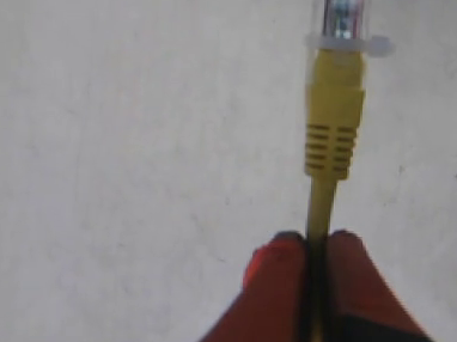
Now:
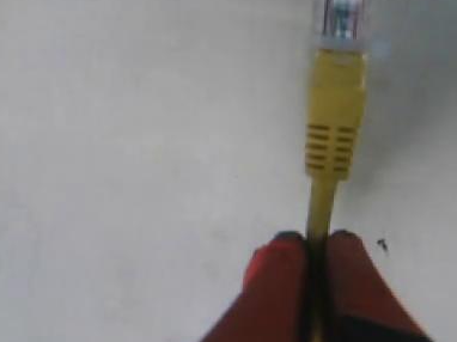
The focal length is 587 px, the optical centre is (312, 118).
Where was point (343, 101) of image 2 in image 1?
moved
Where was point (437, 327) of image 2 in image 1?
out of view
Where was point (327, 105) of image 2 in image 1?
moved
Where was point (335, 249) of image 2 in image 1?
on the gripper
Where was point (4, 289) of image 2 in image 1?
[414, 25]
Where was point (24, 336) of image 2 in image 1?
[429, 63]
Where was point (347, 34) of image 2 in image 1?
moved
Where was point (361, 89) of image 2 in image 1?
moved
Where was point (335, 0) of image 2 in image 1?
moved
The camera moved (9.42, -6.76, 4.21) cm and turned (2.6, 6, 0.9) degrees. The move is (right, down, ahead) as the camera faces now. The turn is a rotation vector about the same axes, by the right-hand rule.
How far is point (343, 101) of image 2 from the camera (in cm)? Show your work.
In image 1: it moved, so can't triangulate
Depth ≈ 10.9 cm
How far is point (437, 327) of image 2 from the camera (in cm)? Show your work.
In image 1: out of view, so can't triangulate
Depth ≈ 14.4 cm
